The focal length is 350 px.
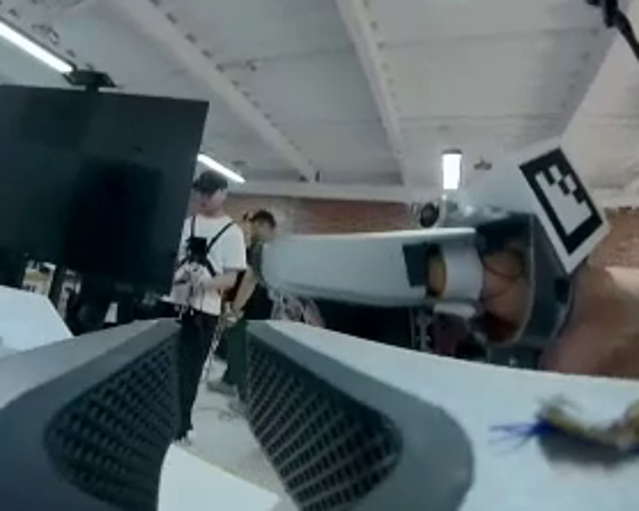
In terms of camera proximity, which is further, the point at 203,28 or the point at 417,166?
the point at 417,166

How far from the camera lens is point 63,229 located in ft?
3.50

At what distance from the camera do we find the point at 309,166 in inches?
192.37

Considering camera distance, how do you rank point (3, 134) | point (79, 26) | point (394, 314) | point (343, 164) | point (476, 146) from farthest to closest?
point (343, 164) > point (476, 146) > point (79, 26) > point (3, 134) > point (394, 314)

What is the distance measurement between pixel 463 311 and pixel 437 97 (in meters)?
3.37

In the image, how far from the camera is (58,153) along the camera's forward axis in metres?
1.06

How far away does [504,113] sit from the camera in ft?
10.40

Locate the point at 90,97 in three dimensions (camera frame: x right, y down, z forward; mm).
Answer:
(-903, -586, 1077)

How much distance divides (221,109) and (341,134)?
1489 millimetres

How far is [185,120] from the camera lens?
1113 mm

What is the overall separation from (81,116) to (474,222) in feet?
4.71

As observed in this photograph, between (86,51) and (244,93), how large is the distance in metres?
1.80

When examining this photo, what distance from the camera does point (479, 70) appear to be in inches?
98.91

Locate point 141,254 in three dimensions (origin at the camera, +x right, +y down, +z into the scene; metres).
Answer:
(-0.596, 0.020, 1.097)

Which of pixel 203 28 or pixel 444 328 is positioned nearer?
pixel 444 328

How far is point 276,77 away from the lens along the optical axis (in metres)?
2.94

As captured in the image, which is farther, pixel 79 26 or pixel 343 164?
pixel 343 164

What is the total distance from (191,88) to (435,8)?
260.2cm

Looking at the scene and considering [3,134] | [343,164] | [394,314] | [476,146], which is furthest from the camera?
[343,164]

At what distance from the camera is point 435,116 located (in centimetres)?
339.6

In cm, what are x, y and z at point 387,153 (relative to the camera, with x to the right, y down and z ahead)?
(92.3, -130.5, 446.7)

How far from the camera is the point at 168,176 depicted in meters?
1.11

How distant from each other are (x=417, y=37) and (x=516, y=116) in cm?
159.3
